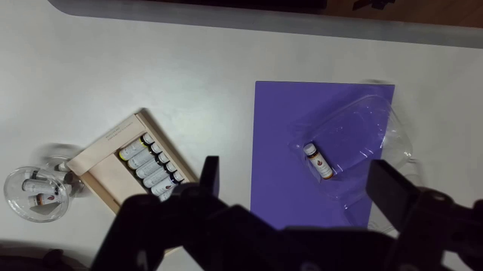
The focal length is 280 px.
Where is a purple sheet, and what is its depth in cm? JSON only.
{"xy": [277, 116], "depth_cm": 53.6}
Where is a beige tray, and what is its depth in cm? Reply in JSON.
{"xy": [108, 143], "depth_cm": 53.2}
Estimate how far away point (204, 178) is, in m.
0.130
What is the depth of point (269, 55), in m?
0.502
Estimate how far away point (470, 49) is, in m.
0.497
